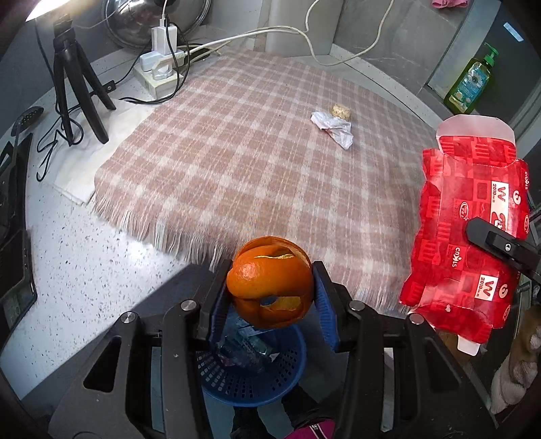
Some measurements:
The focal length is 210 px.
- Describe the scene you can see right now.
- A table with a speckled light top is partly covered by a fringed checked cloth, with a crumpled white piece of litter on it. Two black grippers are in view, one at an orange bottle-like object and the other at a shiny red wrapper. A small black tripod and some cables are at the upper left, and a round blue container sits below the table edge.
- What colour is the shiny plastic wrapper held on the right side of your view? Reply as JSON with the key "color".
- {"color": "red"}
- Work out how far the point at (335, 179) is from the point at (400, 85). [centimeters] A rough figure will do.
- approx. 48 cm
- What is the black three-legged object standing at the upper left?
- A small tripod
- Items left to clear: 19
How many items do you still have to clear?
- I still have 19 items to clear.
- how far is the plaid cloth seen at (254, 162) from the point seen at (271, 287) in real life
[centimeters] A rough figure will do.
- approx. 17 cm
